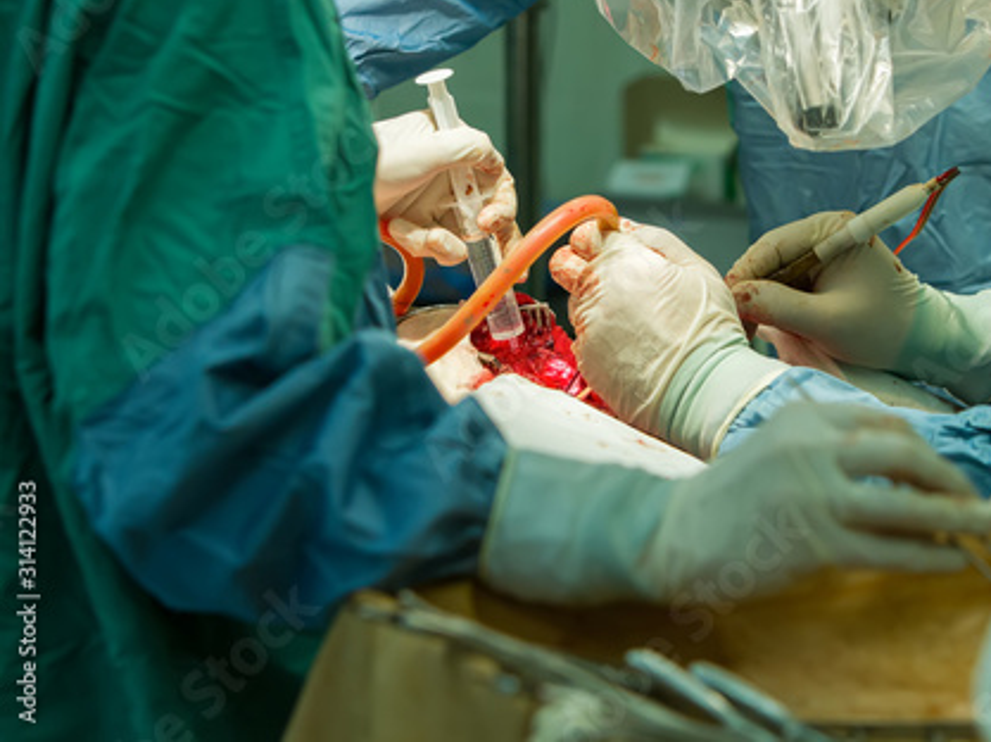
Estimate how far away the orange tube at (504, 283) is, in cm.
156.0
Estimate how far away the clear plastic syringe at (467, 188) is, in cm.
161.1
